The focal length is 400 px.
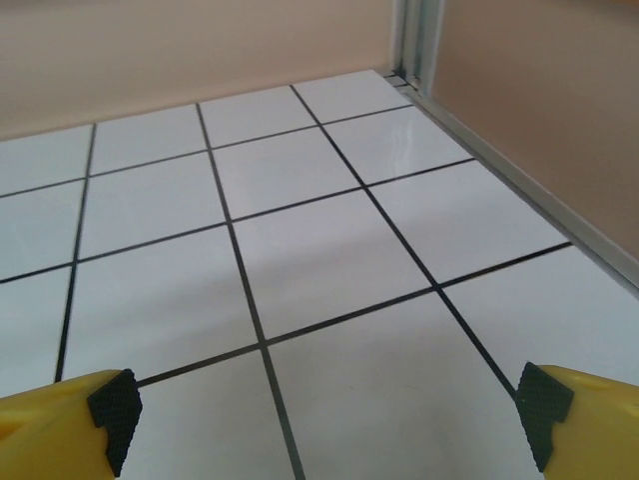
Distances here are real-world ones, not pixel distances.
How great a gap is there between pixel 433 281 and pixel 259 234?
113 millimetres

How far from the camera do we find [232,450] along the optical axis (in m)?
0.165

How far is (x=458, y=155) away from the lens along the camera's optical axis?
312 millimetres

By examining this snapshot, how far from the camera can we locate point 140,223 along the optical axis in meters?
0.273

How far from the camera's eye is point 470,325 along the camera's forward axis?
20.2 centimetres

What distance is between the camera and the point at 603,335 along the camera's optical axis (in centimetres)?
19.3

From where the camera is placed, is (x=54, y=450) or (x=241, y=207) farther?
(x=241, y=207)

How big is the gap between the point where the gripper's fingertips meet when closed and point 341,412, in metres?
0.090

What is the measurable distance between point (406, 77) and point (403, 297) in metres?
0.338

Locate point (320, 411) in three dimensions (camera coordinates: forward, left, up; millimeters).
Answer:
(175, -1, -74)

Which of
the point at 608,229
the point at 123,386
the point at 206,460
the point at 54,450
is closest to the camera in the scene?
the point at 54,450

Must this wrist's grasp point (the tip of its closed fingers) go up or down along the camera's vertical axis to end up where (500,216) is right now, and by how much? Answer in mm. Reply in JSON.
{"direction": "up", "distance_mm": 53}

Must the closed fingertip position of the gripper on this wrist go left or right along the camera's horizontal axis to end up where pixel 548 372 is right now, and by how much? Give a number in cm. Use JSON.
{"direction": "right", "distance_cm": 4.6}

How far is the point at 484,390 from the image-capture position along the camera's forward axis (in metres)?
0.177

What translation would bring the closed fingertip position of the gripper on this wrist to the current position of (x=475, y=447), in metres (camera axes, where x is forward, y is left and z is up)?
(0.068, -0.062, -0.049)

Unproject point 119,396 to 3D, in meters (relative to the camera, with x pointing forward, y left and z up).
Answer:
(0.086, 0.044, -0.034)

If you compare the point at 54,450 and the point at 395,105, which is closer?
the point at 54,450

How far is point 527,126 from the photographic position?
326mm

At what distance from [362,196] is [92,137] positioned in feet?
0.867

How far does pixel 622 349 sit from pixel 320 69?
0.386 meters

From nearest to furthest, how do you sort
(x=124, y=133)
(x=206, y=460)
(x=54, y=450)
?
1. (x=54, y=450)
2. (x=206, y=460)
3. (x=124, y=133)

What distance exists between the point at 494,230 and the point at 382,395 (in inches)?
5.26

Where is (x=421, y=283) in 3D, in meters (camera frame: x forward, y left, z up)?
(0.223, -0.058, -0.022)

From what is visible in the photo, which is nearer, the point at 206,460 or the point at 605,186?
the point at 206,460

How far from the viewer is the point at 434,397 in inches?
6.94

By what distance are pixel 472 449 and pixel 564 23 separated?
0.970 feet

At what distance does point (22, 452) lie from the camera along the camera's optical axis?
60 millimetres
